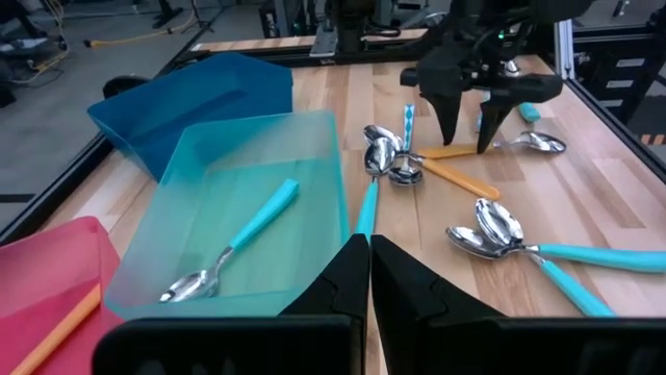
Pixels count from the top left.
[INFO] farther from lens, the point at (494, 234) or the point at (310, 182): The point at (310, 182).
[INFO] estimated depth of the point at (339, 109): 0.551 meters.
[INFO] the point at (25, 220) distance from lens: 0.389 meters.
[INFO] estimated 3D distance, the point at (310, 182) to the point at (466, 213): 0.185 meters.
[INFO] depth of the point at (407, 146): 0.454 meters.
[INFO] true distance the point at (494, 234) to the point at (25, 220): 0.517 meters.
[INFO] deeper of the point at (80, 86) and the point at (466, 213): The point at (80, 86).
